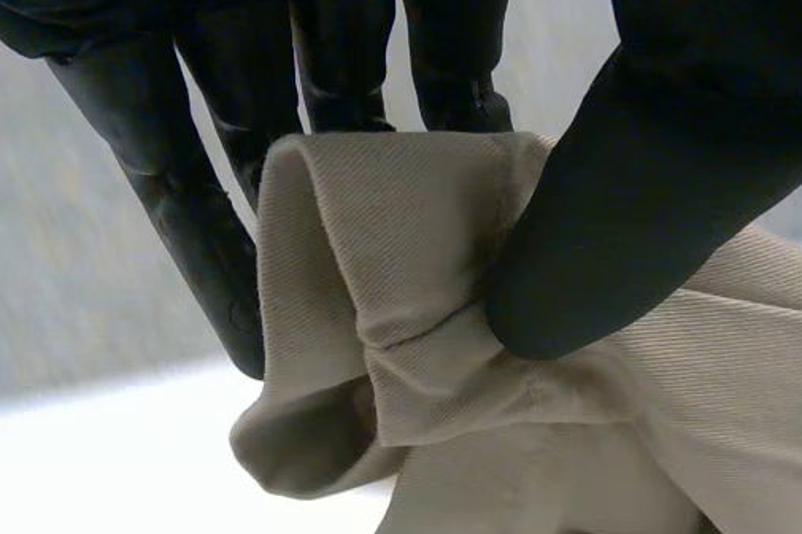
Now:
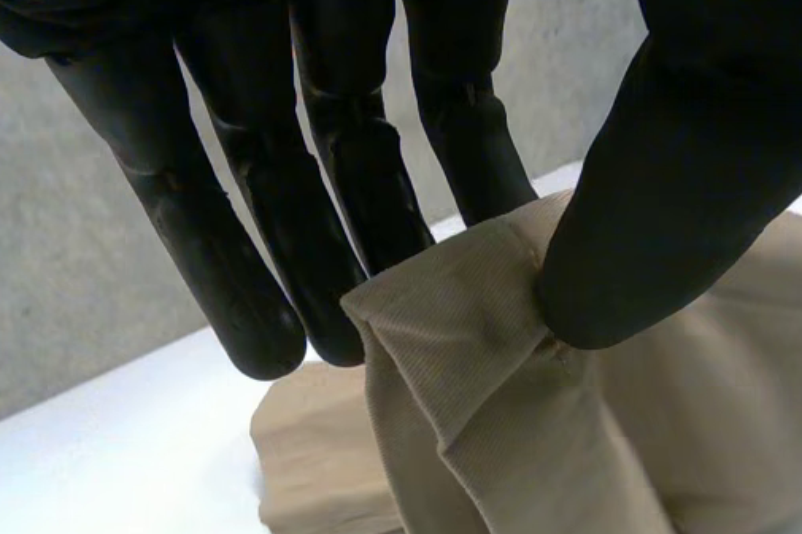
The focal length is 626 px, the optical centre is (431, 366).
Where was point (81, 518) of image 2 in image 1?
[153, 504]
